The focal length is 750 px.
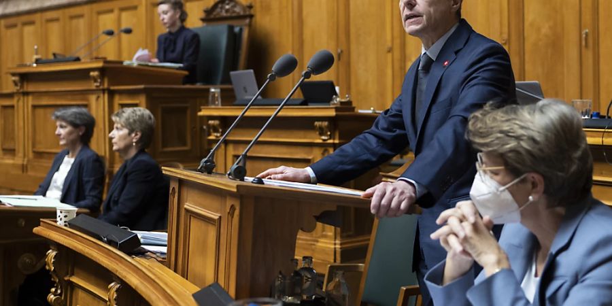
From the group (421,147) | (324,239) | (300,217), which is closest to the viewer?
(300,217)

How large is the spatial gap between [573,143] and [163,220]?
9.38ft

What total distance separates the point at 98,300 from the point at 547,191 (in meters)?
1.63

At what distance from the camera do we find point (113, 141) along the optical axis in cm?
421

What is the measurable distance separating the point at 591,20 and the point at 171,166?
3.04 meters

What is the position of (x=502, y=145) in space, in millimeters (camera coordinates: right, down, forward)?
(396, -16, 1515)

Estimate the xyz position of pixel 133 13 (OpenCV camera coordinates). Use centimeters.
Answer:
(-197, -159, 859)

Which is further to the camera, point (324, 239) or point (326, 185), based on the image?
point (324, 239)

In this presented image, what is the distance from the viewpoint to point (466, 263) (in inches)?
61.9

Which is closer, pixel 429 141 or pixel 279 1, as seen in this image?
pixel 429 141

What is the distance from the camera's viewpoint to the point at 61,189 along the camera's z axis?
4.73m

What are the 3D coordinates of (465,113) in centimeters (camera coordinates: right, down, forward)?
(41, -10, 194)

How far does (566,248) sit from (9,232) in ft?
9.79

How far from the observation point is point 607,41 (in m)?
5.13

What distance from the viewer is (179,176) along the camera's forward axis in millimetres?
2078

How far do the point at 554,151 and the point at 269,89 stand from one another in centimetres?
603

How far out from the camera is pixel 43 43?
9.67 meters

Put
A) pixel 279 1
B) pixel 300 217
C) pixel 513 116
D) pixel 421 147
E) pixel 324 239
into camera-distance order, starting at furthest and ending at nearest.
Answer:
pixel 279 1, pixel 324 239, pixel 421 147, pixel 300 217, pixel 513 116

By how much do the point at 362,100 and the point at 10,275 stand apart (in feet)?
12.1

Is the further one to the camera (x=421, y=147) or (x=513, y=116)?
(x=421, y=147)

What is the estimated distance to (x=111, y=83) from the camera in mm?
5855

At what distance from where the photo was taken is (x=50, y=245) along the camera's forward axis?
2893 millimetres

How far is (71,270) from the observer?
2.79m
